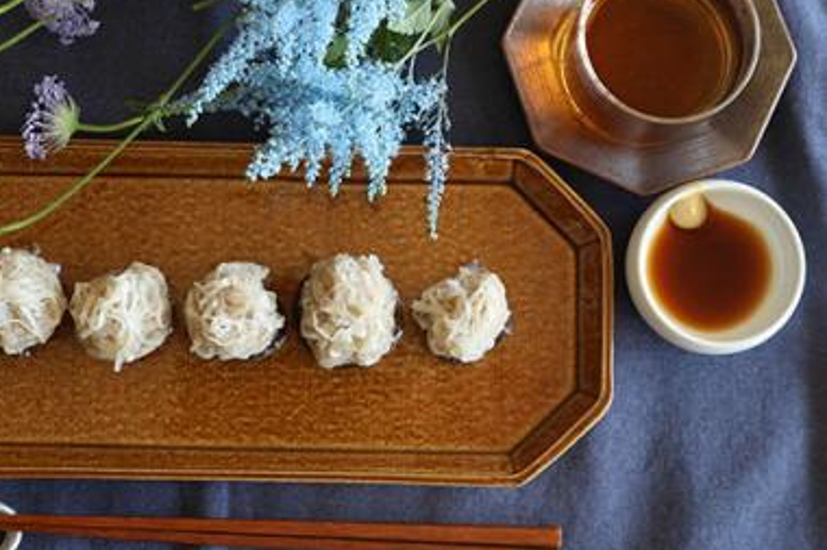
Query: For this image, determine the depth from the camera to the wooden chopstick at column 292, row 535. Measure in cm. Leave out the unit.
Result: 60.1
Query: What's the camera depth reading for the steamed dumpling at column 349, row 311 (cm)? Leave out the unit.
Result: 58.0
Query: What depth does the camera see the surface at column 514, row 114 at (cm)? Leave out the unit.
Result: 61.4
